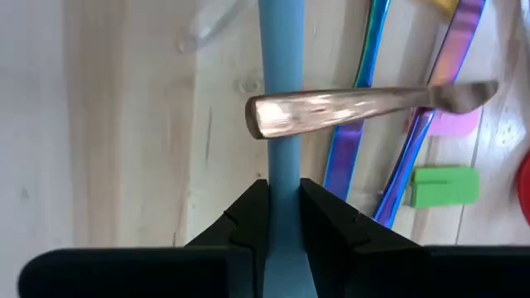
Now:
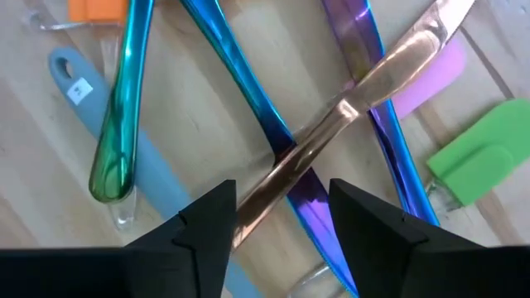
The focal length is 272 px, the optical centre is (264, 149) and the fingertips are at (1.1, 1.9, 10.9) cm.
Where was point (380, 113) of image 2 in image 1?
[419, 122]
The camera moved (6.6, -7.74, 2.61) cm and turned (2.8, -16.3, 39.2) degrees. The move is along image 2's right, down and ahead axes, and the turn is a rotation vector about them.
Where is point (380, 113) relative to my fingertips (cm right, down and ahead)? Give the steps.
Match in image 1: (419, 122)
Lens distortion: small
With the camera's turn undone = (419, 122) rotated by (-2.8, 16.3, -39.2) degrees = (471, -9)
Parallax in y = -9 - 113 = -122 px
Pixels from centre = -9 - 149 = -158 px
Depth = (focal length * move down - pixels from centre * move ahead) / parallax = (272 * (-7.74) - (-158) * 2.61) / (-122) = (-2105.28 - (-412.38)) / (-122) = -1692.9 / (-122) = 13.9 cm
Right of the camera = (x - centre x) * depth / focal length = (380 - 264) * 13.9 / 272 = 5.9 cm
Down from the camera = (y - centre y) * depth / focal length = (113 - 149) * 13.9 / 272 = -1.8 cm
From the fingertips = (right, down, depth) - fingertips = (5.9, -1.8, 13.9) - (1.1, 1.9, 10.9) = (4.8, -3.7, 3.0) cm
Between the fingers? no
